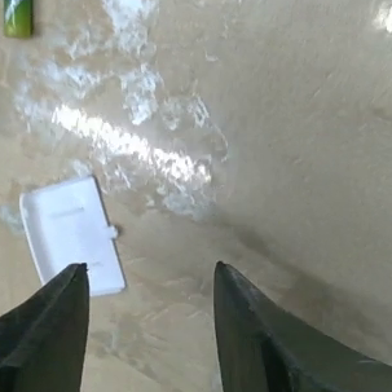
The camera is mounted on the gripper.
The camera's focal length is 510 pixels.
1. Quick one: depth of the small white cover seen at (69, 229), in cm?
20.7
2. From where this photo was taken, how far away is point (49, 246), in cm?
21.2
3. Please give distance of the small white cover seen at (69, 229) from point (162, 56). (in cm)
7.9
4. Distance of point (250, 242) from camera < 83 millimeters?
no
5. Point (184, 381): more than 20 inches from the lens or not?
no
